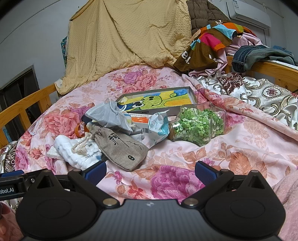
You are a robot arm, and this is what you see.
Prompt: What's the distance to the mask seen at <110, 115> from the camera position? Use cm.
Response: The mask seen at <110, 115> sits about 31.8 centimetres away.

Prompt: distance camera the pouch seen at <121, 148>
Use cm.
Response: Depth: 27.9 centimetres.

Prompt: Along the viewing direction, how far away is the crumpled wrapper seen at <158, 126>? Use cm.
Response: Roughly 33.0 centimetres.

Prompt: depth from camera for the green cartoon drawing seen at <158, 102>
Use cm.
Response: Maybe 62.5 centimetres.

